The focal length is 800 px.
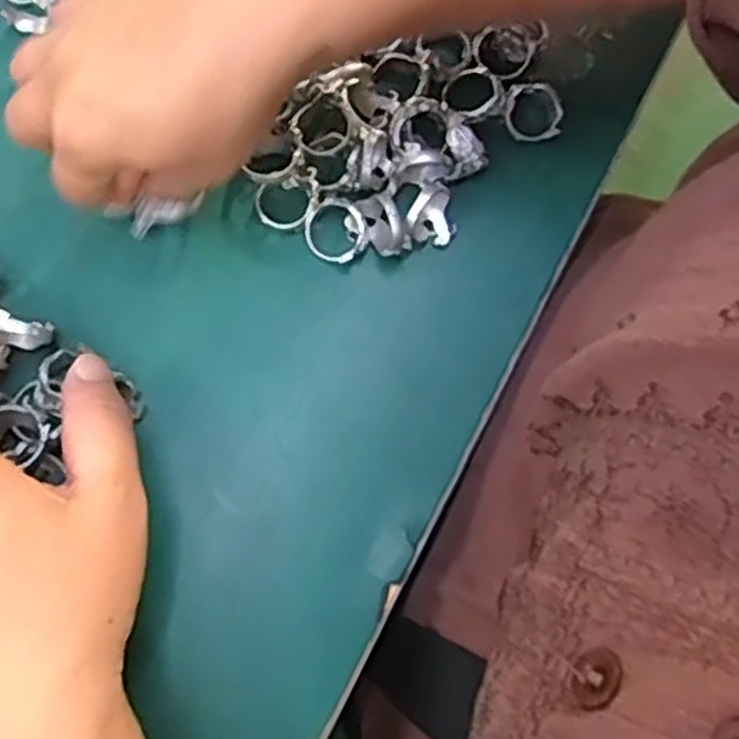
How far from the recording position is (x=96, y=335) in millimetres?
303

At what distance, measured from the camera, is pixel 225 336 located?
0.309 meters

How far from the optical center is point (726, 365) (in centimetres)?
20.2

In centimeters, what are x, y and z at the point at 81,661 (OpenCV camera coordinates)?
(-7.9, 7.4, 22.6)

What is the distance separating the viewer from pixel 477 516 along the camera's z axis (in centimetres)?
32.9

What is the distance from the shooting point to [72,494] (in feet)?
0.777

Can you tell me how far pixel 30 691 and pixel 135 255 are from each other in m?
0.157

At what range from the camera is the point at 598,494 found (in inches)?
8.85

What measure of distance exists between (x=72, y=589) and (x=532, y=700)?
121 millimetres

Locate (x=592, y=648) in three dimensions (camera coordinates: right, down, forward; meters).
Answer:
(0.049, 0.060, 0.210)

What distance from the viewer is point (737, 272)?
0.210 meters

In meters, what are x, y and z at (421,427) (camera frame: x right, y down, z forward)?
(0.017, 0.017, 0.310)

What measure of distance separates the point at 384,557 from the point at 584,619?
0.096 meters

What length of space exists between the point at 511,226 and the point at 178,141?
0.504 feet

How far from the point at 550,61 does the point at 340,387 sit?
177mm

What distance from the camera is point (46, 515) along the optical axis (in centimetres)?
22.8

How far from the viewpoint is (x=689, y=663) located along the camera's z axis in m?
0.192
